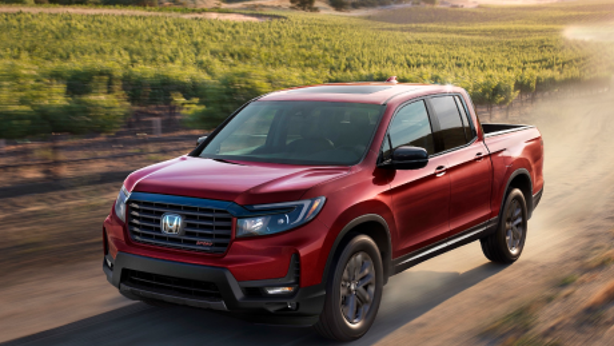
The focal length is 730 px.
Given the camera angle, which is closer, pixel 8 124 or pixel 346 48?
pixel 8 124

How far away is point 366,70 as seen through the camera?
137 feet

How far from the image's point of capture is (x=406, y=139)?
18.8ft

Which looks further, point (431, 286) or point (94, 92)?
point (94, 92)

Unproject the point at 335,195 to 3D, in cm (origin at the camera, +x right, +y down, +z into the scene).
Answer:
(19, 15, 472)

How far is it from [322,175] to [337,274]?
67 centimetres

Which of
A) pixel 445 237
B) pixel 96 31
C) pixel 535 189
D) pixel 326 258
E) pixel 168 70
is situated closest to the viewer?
pixel 326 258

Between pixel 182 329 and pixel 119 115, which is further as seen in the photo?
pixel 119 115

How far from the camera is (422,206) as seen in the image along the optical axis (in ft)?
18.4

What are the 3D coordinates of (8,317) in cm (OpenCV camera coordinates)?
(-227, 110, 555)

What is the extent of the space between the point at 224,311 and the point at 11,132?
356 inches

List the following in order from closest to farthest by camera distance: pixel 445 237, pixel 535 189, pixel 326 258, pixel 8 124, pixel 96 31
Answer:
pixel 326 258 → pixel 445 237 → pixel 535 189 → pixel 8 124 → pixel 96 31

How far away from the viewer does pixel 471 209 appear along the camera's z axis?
6.39 metres

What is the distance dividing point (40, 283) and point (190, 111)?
1004 cm

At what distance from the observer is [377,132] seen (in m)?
5.45

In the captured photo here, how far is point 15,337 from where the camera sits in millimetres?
5094

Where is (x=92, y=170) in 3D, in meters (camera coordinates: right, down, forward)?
(-3.98, -0.05, 13.48)

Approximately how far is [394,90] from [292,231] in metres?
2.15

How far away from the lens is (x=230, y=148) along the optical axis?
5.82m

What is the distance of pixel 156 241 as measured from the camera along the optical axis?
4735 mm

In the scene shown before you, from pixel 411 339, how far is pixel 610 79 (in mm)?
56356

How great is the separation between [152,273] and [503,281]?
3.42 metres

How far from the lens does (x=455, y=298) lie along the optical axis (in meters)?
6.07
